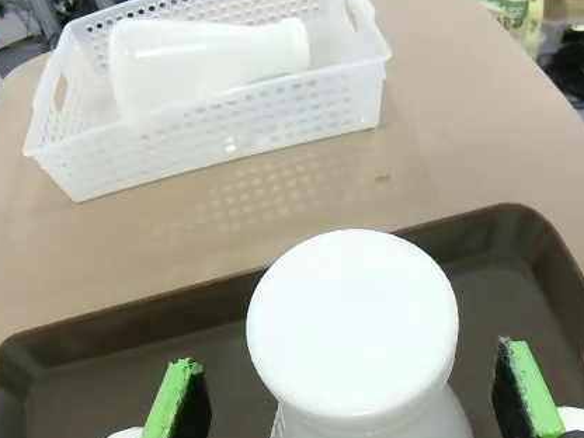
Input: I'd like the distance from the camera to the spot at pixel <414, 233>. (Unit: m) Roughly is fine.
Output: 0.31 meters.
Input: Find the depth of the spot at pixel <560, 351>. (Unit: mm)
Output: 265 millimeters.
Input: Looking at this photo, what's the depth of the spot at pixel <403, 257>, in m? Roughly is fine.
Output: 0.12 meters.
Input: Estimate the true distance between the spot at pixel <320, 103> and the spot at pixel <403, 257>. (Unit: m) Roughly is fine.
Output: 0.28 meters.
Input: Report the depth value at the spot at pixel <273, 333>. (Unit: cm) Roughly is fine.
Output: 11 centimeters.
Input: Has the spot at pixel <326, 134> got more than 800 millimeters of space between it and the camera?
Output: Nope.
